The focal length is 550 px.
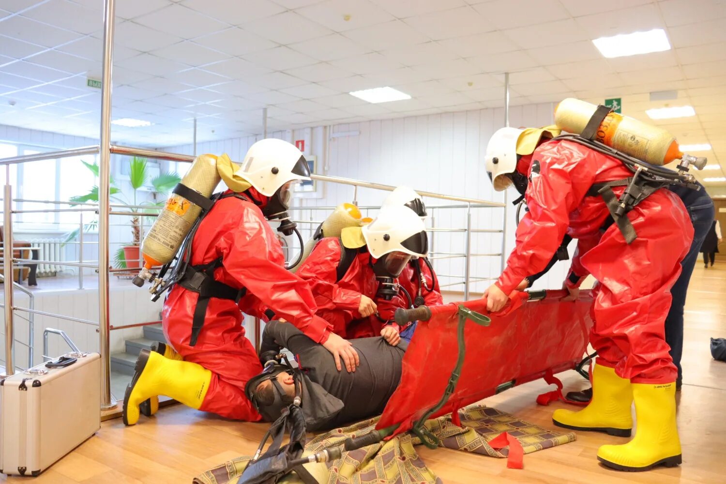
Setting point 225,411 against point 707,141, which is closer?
point 225,411

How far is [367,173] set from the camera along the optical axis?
9.00 metres

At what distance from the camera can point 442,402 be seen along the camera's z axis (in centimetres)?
196

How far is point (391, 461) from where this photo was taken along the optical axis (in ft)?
5.65

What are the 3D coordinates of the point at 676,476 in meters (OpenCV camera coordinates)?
(1.02, 0.76, 1.78)

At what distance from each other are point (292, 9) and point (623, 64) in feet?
11.2

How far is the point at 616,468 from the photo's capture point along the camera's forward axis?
5.92ft

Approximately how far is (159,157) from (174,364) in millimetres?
852

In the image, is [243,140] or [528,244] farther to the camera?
[243,140]

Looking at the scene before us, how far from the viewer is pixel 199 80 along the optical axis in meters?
6.61

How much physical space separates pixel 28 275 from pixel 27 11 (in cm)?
433

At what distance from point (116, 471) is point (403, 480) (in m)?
0.89

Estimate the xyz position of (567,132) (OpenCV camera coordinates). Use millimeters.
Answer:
(837, -449, 2252)

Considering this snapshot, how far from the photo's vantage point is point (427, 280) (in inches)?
107

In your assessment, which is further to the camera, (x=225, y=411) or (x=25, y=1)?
(x=25, y=1)

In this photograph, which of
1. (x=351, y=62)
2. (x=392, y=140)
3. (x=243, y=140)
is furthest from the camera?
(x=243, y=140)

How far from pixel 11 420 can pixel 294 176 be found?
1254 millimetres

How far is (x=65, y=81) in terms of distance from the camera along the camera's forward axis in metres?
6.79

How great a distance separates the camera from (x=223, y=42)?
5324mm

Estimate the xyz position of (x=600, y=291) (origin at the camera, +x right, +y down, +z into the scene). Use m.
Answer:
(0.87, 0.18, 2.01)

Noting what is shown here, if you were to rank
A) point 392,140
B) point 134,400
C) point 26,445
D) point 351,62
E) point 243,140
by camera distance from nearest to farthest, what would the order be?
1. point 26,445
2. point 134,400
3. point 351,62
4. point 392,140
5. point 243,140

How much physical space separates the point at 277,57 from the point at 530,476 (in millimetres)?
5001

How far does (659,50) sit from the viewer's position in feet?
17.0
